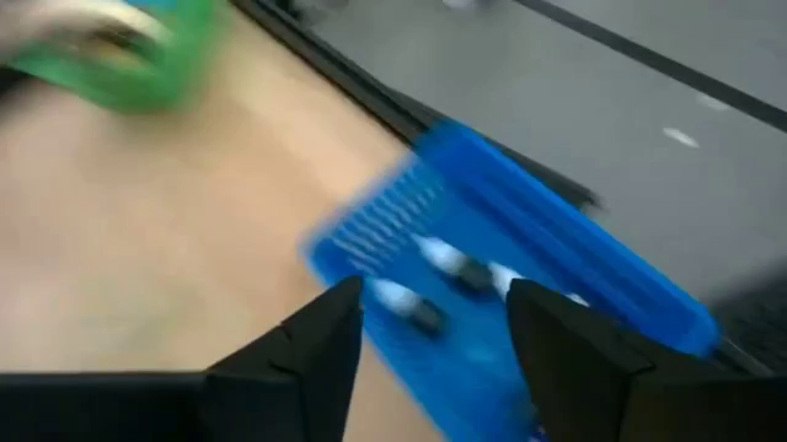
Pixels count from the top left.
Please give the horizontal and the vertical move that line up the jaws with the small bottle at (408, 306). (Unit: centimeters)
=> Shift it 0.3 centimeters left and 6.3 centimeters down.
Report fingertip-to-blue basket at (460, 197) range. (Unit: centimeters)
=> 14.7 centimeters.
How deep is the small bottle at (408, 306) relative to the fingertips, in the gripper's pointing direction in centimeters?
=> Still 9.1 centimeters.
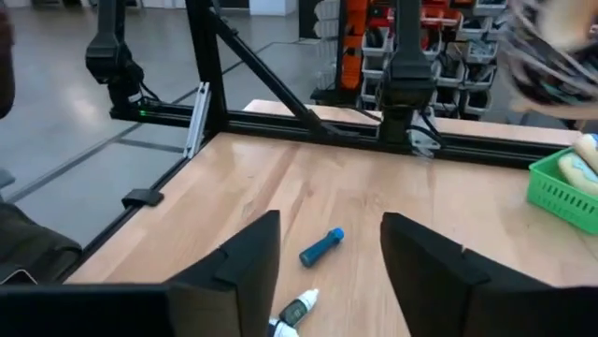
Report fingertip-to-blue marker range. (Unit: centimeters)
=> 26.0 centimeters.
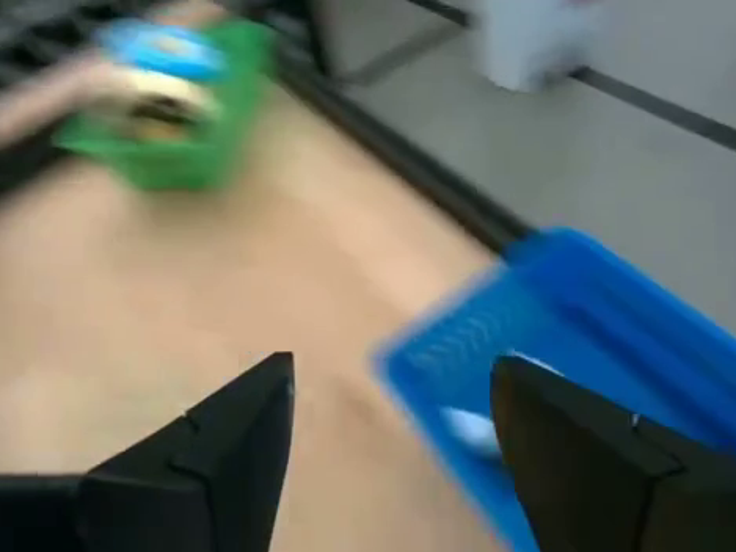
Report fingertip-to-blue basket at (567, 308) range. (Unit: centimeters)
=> 17.2 centimeters.
